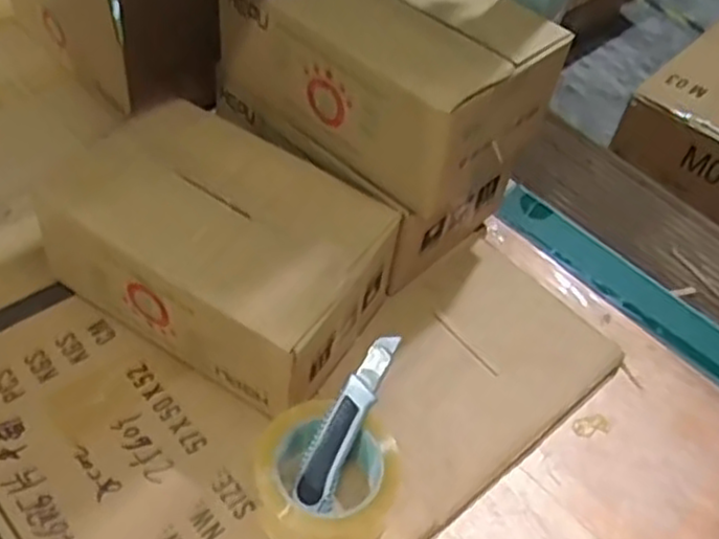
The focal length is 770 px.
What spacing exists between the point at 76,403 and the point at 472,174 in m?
0.41

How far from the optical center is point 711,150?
1375 millimetres

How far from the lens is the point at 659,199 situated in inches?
40.81

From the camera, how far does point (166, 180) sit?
25.63 inches

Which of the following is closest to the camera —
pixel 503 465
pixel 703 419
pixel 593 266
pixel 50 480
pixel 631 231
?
pixel 50 480

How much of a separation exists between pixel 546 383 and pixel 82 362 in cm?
41.2

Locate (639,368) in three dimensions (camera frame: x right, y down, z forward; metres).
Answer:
(0.269, 0.095, 0.739)

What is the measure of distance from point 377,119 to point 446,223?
5.75 inches

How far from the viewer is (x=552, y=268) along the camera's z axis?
0.81m

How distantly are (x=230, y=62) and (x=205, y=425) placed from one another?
34.6 centimetres

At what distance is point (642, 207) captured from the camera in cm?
102.8

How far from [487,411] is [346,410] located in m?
0.15

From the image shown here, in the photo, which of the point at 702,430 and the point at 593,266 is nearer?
the point at 702,430

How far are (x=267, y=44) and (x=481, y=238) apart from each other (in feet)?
0.98

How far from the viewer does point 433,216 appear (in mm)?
654

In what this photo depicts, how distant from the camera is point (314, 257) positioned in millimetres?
620

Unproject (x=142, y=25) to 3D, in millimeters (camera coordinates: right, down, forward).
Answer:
(-215, -242, 764)

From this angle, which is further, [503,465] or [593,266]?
[593,266]

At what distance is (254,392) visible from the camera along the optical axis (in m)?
0.63

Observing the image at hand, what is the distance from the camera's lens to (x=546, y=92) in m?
0.69

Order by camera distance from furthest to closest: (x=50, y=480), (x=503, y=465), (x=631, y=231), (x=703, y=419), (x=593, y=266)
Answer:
(x=631, y=231) → (x=593, y=266) → (x=703, y=419) → (x=503, y=465) → (x=50, y=480)

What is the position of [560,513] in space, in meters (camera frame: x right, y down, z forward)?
(0.166, 0.202, 0.636)
